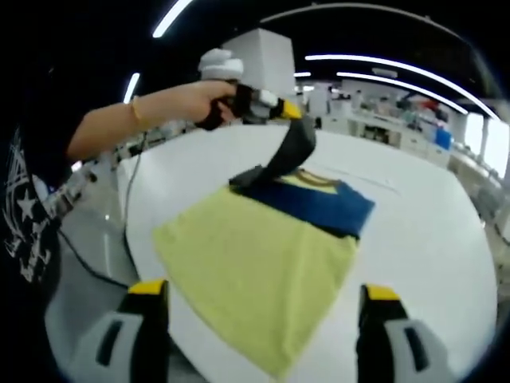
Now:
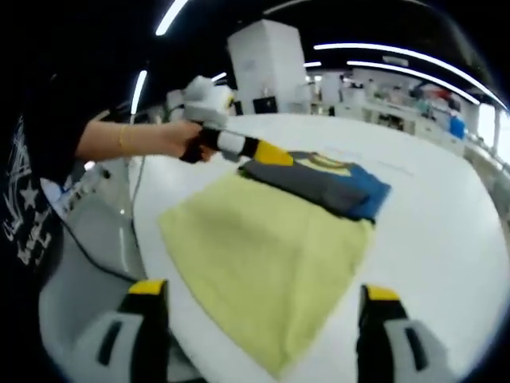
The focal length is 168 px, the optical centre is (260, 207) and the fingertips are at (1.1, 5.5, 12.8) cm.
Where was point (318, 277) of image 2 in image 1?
[308, 289]
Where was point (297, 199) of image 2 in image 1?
[286, 216]
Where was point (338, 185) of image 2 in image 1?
[324, 202]
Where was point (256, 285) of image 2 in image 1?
[251, 296]
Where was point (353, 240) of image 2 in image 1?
[338, 256]
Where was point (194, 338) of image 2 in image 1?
[193, 344]
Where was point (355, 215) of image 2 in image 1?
[340, 231]
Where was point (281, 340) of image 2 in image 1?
[279, 344]
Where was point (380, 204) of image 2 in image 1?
[364, 220]
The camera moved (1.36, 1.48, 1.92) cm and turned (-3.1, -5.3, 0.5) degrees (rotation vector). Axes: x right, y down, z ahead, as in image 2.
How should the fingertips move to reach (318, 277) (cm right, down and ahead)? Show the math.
In image 1: (308, 289)
Lens distortion: too large to triangulate
Depth by eye ≈ 18.2 cm
Right of the camera ≈ 7.0 cm
Down from the camera ≈ 8.5 cm
From the fingertips = (right, down, depth) - fingertips = (7.0, 8.5, 18.2) - (1.1, 5.5, 12.8) = (5.9, 3.0, 5.4) cm
Is that point where the fingertips would close? no
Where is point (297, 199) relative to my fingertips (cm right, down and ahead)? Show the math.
In image 1: (286, 216)
Lens distortion: small
Corrected for the turn = (286, 216) rotated by (3.1, 5.3, -0.5) degrees = (302, 207)
Shift in y = 207 - 199 = 8 px, too small to triangulate
Depth by eye ≈ 31.1 cm
Right of the camera = (x - centre x) · depth / focal length = (297 - 260) · 31.1 / 168 = 6.8 cm
Down from the camera = (y - centre y) · depth / focal length = (199 - 207) · 31.1 / 168 = -1.5 cm
From the fingertips = (right, down, depth) - fingertips = (6.8, -1.5, 31.1) - (1.1, 5.5, 12.8) = (5.7, -7.0, 18.3) cm
Is that point where the fingertips would close? no
